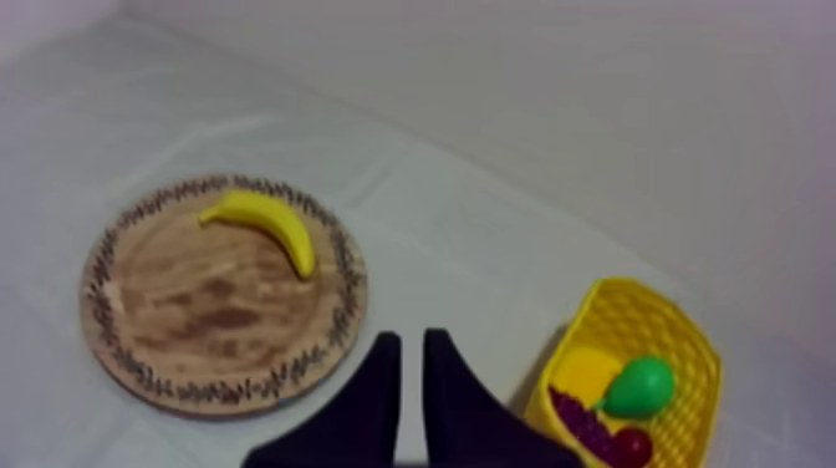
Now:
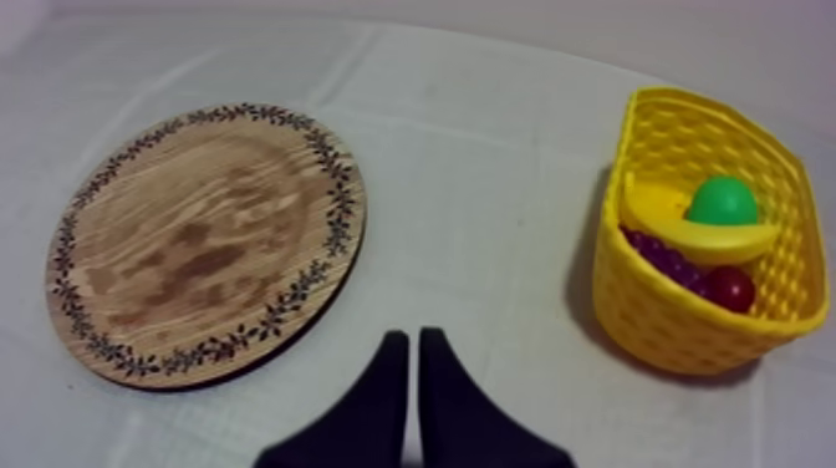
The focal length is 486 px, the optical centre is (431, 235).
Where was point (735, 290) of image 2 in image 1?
[636, 446]
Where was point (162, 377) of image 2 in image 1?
[175, 401]
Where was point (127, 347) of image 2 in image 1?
[148, 367]
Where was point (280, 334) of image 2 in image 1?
[278, 395]
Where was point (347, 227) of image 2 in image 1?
[348, 326]
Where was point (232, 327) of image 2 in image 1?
[240, 379]
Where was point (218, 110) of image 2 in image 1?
[260, 183]
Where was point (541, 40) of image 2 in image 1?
[545, 195]
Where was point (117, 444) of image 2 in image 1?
[123, 442]
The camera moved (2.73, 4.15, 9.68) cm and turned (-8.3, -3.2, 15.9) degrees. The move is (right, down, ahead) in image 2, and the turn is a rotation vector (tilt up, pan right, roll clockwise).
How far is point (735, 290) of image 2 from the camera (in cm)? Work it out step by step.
Match in image 1: (636, 446)
Lens distortion: too large to triangulate
Estimated depth ≈ 30.5 cm
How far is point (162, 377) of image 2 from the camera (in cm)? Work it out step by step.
Match in image 1: (175, 401)
Lens distortion: too large to triangulate
Estimated depth ≈ 28.4 cm
